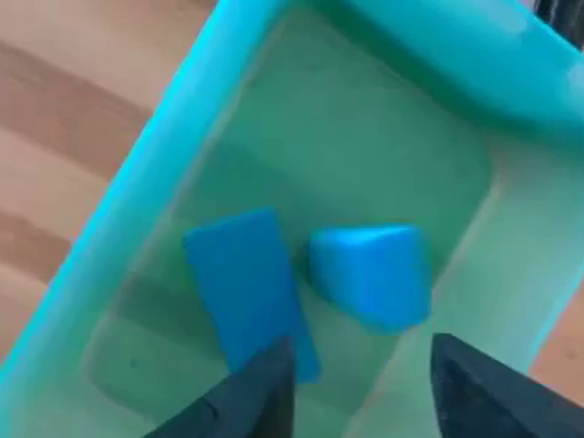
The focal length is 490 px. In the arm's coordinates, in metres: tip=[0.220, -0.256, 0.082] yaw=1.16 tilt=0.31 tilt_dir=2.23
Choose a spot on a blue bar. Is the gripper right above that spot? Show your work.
Blue bar: at (252, 300)
Where the gripper would land: (311, 297)
Error right in the picture ≈ -0.024 m
Error up in the picture ≈ 0.004 m
Picture right, in the arm's axes = (cos(yaw), sin(yaw)) = (cos(1.16), sin(1.16)) = (0.399, 0.917)
Picture up, in the arm's axes = (-sin(yaw), cos(yaw)) = (-0.917, 0.399)
Move = error right · picture right + error up · picture up = -0.024 · (0.399, 0.917) + 0.004 · (-0.917, 0.399) = (-0.013, -0.020) m
New position = tip + move = (0.220, -0.256) + (-0.013, -0.020) = (0.207, -0.276) m
Length of the move = √((-0.013)² + (-0.020)²) = 0.024 m
Lined up (within 0.02 m)? 0.024 ≥ 0.02, so no
